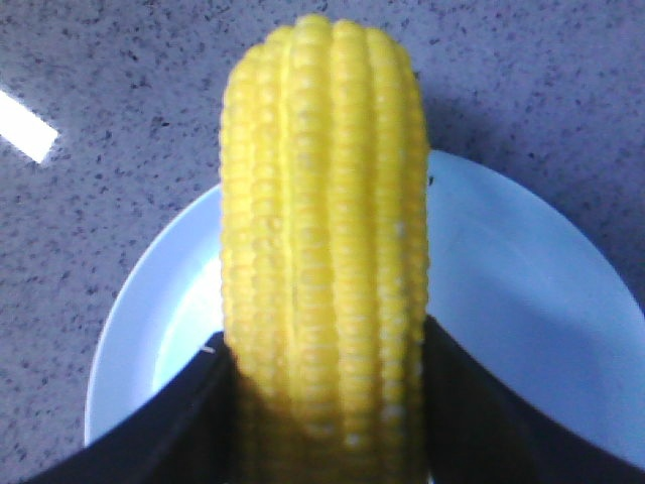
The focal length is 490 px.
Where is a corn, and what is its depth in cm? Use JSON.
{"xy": [326, 148], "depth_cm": 9.7}
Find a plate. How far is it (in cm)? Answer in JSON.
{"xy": [525, 292], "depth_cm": 16.1}
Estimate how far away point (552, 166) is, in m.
0.174
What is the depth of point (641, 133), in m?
0.169
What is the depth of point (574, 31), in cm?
17.8
